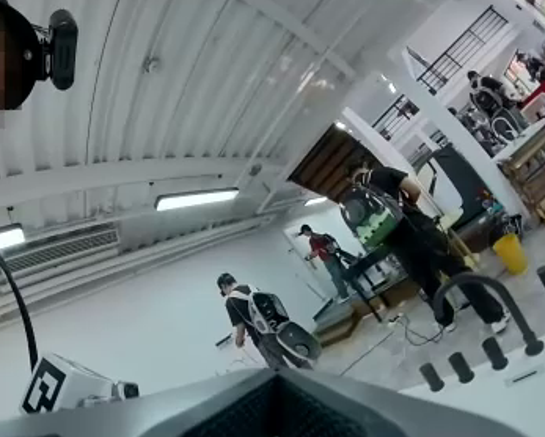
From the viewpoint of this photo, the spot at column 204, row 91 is 99.7 inches away.
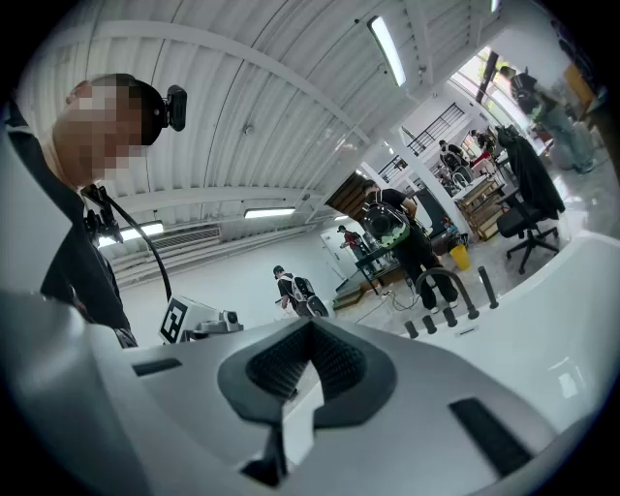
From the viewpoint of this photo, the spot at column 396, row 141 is 112.1 inches away.
